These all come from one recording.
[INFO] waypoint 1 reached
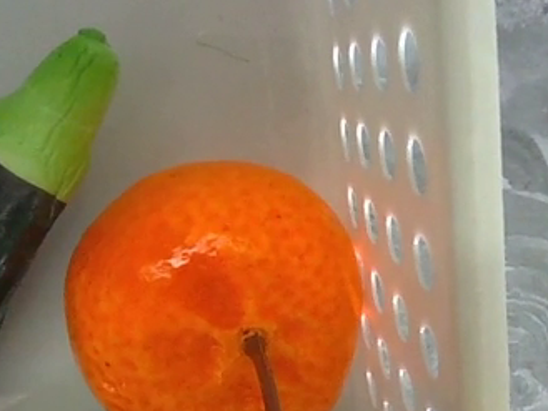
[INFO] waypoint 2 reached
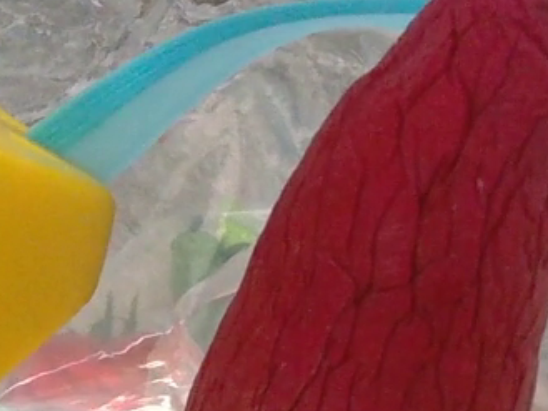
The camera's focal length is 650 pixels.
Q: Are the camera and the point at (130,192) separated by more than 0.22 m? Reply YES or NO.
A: YES
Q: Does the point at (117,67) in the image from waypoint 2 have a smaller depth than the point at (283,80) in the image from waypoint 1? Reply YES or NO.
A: NO
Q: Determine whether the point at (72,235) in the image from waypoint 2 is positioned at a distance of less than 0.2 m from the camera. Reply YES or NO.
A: YES
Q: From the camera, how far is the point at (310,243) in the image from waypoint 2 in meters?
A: 0.065 m
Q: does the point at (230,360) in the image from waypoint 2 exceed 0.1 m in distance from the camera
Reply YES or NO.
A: NO
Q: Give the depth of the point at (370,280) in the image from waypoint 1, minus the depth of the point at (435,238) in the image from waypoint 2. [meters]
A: 0.073 m
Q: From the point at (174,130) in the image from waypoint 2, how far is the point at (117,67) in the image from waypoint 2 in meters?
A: 0.075 m
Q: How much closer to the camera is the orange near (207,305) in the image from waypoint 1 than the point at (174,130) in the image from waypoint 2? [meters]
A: 0.275 m
